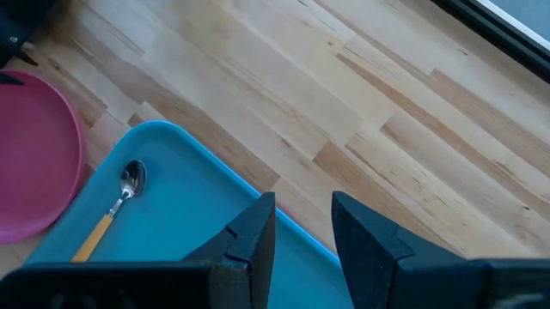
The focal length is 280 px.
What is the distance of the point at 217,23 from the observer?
411 millimetres

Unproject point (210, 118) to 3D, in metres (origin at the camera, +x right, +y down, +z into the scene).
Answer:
(-0.101, -0.054, 0.407)

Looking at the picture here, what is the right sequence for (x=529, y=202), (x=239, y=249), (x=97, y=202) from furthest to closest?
1. (x=97, y=202)
2. (x=529, y=202)
3. (x=239, y=249)

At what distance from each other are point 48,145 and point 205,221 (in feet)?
0.902

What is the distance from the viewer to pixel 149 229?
0.406m

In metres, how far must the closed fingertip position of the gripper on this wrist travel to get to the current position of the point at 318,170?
0.283

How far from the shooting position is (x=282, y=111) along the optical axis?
1.303 feet

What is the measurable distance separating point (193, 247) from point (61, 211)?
0.649ft

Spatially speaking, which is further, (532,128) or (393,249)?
(532,128)

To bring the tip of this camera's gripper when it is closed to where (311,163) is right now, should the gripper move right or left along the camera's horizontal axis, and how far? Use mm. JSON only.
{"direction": "right", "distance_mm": 33}

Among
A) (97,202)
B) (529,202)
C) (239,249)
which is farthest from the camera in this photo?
(97,202)

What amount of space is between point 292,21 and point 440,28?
0.204 metres

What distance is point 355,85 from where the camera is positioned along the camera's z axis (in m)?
0.389

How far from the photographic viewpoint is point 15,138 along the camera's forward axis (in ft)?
1.409

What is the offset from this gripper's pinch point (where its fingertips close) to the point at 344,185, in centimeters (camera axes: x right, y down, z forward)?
(7.7, 2.4, 27.6)

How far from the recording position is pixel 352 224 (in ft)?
0.274

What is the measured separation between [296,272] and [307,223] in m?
0.068

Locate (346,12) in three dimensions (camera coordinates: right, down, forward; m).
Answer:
(0.094, -0.202, 0.393)

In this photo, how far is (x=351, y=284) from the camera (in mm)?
85

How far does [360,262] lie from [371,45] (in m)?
0.374

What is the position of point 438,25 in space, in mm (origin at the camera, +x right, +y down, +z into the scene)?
(217, -178, 380)

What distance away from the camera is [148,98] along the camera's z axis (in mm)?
417

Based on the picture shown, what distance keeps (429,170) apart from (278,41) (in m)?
0.275

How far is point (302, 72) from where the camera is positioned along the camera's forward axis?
396mm

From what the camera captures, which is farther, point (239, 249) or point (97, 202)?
point (97, 202)

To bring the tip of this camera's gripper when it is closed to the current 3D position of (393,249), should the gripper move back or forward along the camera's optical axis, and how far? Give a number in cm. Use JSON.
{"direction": "back", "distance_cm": 4.5}

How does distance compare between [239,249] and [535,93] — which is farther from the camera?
[535,93]
